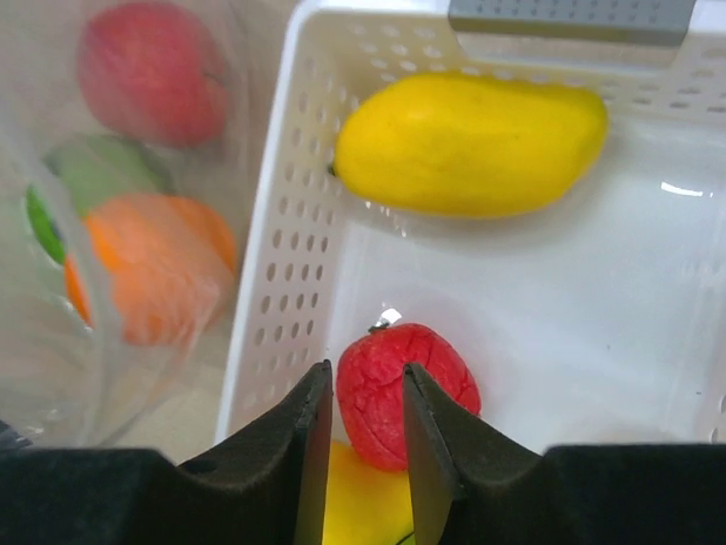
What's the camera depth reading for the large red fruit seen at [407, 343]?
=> Approximately 22.7 cm
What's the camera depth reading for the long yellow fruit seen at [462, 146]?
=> Approximately 21.3 cm
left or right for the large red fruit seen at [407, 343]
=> Right
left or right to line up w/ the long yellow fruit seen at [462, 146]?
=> Right
